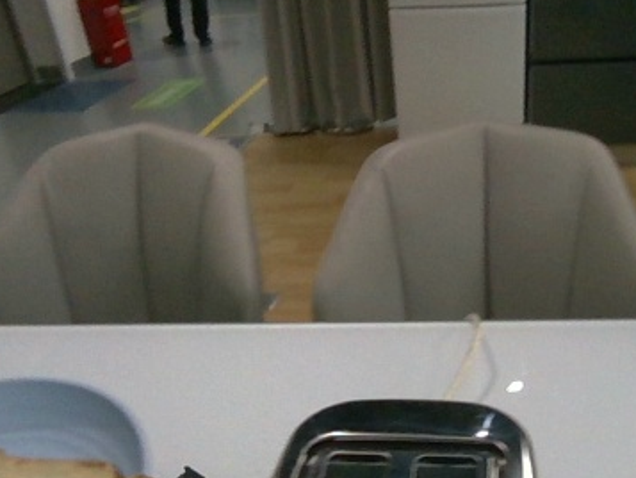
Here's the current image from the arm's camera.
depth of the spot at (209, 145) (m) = 1.153
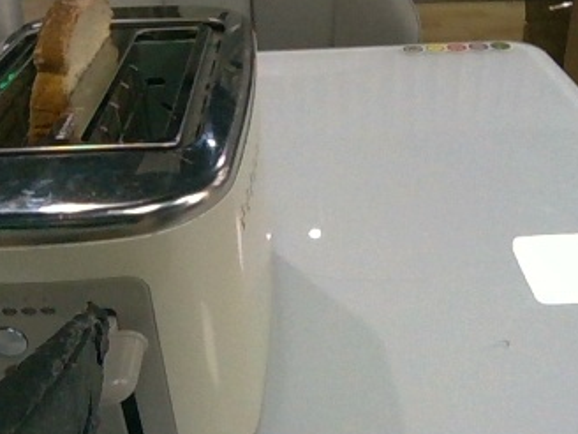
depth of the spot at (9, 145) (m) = 0.334
